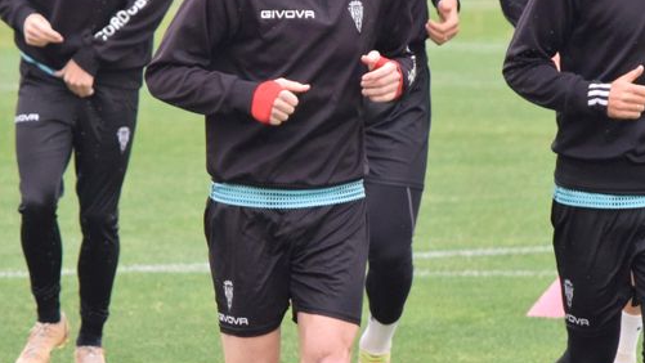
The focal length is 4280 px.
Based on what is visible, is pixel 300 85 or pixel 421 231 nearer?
pixel 300 85

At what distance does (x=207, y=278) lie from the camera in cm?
2280

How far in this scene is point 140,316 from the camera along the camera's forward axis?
68.9ft

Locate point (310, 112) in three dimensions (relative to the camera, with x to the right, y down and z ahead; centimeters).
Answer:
(-3, -21, 1283)

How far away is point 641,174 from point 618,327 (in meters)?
0.55

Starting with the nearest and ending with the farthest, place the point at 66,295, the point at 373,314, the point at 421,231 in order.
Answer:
the point at 373,314 → the point at 66,295 → the point at 421,231

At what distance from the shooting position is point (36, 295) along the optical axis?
1835 cm

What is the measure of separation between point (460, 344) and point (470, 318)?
119 cm

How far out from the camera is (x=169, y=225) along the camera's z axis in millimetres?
26267

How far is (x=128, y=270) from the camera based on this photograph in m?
23.3

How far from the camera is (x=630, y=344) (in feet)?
55.0

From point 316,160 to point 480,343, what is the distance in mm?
6961

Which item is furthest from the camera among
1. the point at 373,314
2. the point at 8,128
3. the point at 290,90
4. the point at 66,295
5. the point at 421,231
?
the point at 8,128

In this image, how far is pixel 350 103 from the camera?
12991 millimetres

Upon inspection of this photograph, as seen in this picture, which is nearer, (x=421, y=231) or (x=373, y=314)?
(x=373, y=314)

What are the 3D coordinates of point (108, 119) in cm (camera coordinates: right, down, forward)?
(-90, -26, 1795)

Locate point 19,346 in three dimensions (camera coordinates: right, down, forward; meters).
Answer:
(-1.38, 0.75, 19.54)

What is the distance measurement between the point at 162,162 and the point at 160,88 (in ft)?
61.5

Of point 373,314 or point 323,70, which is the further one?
point 373,314

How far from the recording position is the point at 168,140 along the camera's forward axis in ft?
111

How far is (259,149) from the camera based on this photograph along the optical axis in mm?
12812

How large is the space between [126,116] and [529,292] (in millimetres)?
4557

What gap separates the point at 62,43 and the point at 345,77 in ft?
16.1
